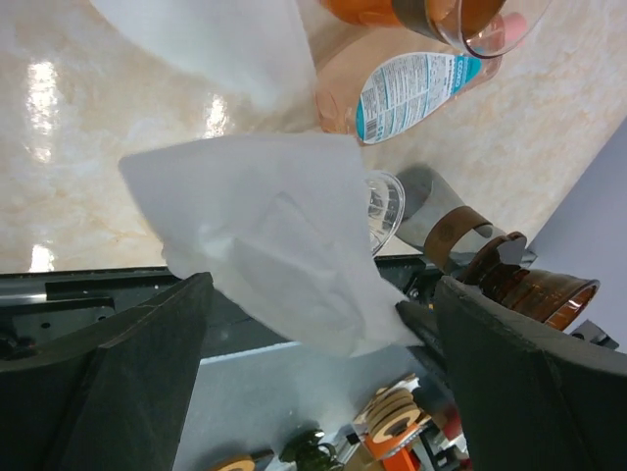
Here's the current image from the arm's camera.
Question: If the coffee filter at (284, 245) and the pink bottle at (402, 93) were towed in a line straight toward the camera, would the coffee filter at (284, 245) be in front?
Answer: yes

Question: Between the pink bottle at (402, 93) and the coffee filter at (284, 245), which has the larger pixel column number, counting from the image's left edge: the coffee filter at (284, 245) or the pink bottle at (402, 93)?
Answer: the pink bottle

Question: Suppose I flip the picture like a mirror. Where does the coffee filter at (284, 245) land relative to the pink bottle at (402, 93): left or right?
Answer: right

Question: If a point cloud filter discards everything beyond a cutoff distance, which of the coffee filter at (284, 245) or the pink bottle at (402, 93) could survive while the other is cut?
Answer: the coffee filter

